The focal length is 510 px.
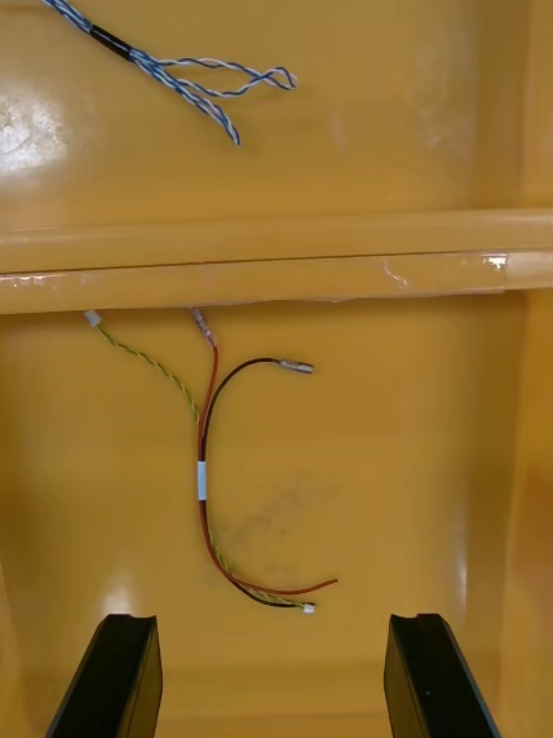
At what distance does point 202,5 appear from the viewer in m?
0.233

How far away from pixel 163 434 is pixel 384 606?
0.551 ft

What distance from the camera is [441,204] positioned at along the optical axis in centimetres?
25.4

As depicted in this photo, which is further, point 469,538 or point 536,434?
point 469,538

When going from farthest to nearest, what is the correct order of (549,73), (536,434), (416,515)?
(416,515) → (536,434) → (549,73)

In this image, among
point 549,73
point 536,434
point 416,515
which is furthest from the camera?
point 416,515

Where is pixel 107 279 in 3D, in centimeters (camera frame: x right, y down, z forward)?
(-6.5, -3.4, 19.7)

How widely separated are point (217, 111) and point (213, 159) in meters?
0.021

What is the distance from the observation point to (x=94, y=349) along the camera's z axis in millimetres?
268

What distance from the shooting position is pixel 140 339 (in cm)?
26.7

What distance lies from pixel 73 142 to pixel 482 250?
194mm

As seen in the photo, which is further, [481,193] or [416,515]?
[416,515]

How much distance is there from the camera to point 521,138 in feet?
0.814

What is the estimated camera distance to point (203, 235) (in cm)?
19.5

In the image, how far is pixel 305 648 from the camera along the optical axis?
0.308 meters

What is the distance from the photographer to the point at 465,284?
0.199 meters

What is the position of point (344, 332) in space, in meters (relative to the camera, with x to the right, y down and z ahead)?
(0.035, -0.019, 0.268)

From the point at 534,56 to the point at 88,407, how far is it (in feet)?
0.917

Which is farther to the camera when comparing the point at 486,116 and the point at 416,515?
the point at 416,515

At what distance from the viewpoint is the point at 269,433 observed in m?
0.279

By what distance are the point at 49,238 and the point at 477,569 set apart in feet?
0.938

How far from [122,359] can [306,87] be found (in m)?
0.162

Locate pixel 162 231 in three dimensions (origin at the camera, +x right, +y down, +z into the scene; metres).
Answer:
(-0.043, -0.052, 0.195)
